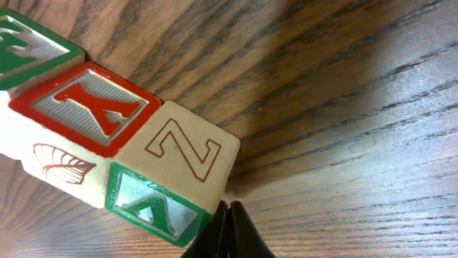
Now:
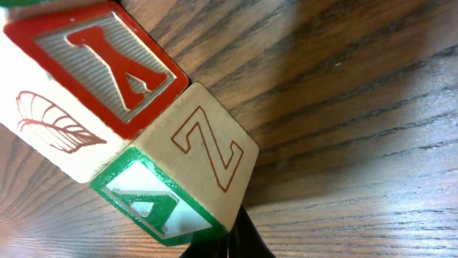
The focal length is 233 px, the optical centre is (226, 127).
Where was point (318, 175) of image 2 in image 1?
[264, 186]
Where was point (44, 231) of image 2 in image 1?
[45, 241]
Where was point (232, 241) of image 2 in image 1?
on the gripper
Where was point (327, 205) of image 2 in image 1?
[276, 208]
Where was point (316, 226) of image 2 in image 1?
[272, 225]
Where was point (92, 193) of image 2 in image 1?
[88, 205]
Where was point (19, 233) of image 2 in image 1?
[22, 244]
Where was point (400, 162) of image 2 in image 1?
[319, 175]
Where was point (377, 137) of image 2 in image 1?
[299, 158]
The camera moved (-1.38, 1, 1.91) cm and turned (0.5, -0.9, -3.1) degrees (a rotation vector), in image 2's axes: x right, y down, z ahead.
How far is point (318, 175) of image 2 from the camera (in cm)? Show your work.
Match in image 1: (264, 186)
Lens distortion: small
Without the rotation = (264, 186) rotated by (-0.5, 0.9, 3.1) degrees = (265, 190)
Parallax in x = 265 − 318 = -53 px
Pixels from centre = 265 − 226 = 39 px
Depth = (focal length × move right − pixels from centre × move ahead) / parallax = (233 × (-1.38) − 39 × 1.91) / (-53) = (-321.54 − 74.49) / (-53) = -396.03 / (-53) = 7.5 cm
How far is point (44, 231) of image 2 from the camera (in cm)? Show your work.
Match in image 1: (45, 241)
Lens distortion: small
Without the rotation = (45, 241) rotated by (-0.5, 0.9, 3.1) degrees = (44, 232)
Parallax in y = 232 − 231 = 1 px, too small to triangulate
Estimated depth ≈ 22.5 cm
